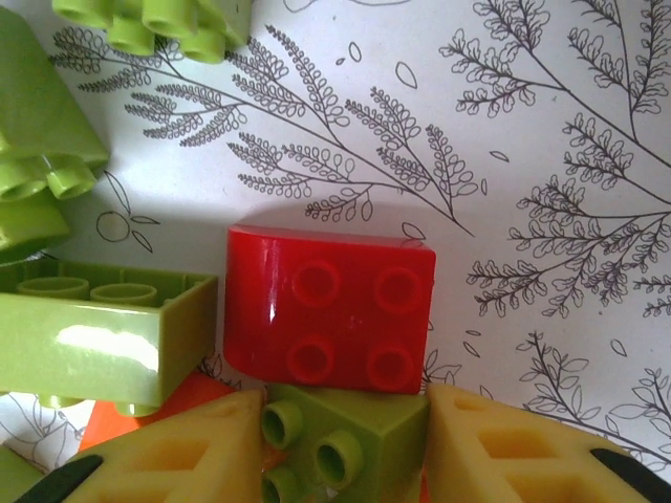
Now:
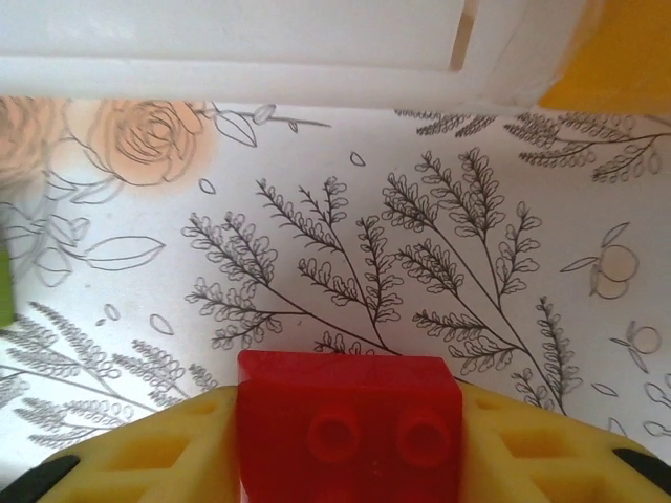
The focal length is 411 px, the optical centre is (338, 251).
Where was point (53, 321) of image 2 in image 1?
[288, 51]
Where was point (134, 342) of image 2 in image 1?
[373, 89]
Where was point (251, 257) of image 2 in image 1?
[520, 16]
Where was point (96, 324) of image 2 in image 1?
[335, 63]
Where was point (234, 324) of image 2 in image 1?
[485, 88]
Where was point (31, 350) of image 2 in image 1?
[258, 80]
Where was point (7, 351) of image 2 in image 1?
[233, 77]
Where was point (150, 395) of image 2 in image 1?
[378, 151]
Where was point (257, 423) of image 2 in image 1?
moved
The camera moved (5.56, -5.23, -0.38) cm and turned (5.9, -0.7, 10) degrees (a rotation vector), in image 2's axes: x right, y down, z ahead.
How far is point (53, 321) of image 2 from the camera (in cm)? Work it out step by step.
Match in image 1: (288, 51)
Lens distortion: small
Without the rotation = (288, 51) rotated by (-5.9, 0.7, -10) degrees = (266, 112)
Parallax in x = 266 - 53 = 213 px
Pixels from centre = 266 - 338 = -72 px
Depth = (focal length · move right - pixels from centre · move ahead) / parallax = (411 · 5.56 - (-72) · (-0.38)) / 213 = (2285.16 - 27.36) / 213 = 2257.8 / 213 = 10.6 cm
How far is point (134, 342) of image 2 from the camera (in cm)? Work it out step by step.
Match in image 1: (373, 89)
Lens distortion: small
Without the rotation = (373, 89) rotated by (-5.9, 0.7, -10) degrees = (353, 132)
Parallax in x = 353 - 134 = 219 px
Pixels from centre = 353 - 338 = 15 px
Depth = (focal length · move right - pixels from centre · move ahead) / parallax = (411 · 5.56 - 15 · (-0.38)) / 219 = (2285.16 - (-5.7)) / 219 = 2290.86 / 219 = 10.5 cm
